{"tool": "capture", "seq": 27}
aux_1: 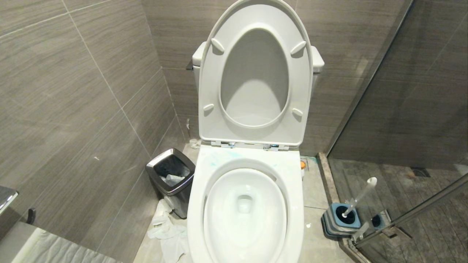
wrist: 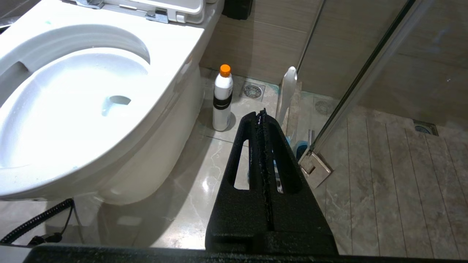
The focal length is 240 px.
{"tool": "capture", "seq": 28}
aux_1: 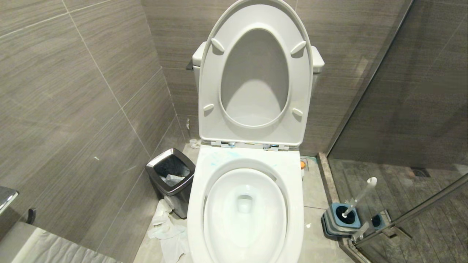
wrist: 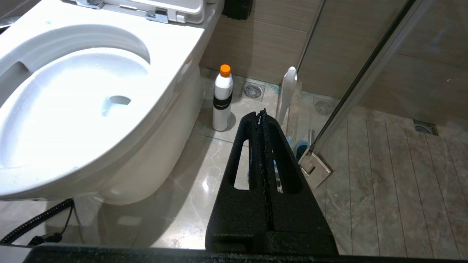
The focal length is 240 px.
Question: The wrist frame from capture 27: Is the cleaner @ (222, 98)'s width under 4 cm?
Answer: No

